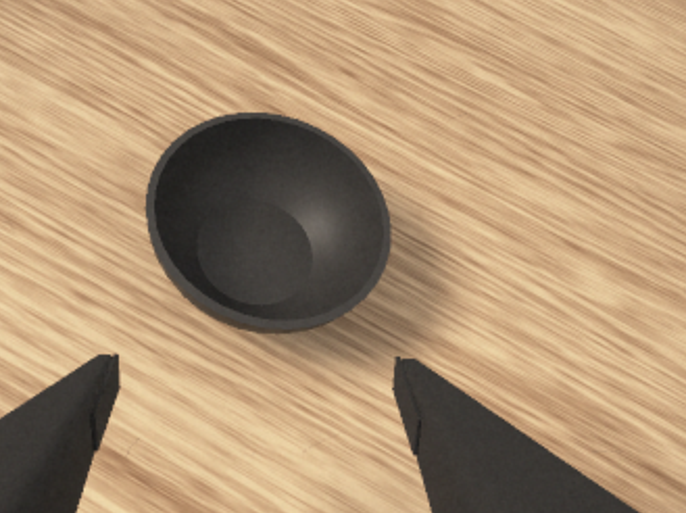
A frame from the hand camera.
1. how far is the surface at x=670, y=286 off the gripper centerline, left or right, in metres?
About 0.188 metres right.
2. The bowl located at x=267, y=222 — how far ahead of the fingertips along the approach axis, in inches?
About 4.9 inches.
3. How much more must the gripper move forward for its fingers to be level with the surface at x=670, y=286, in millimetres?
The surface at x=670, y=286 is 143 millimetres ahead.
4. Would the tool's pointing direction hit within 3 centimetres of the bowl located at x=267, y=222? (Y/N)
Y
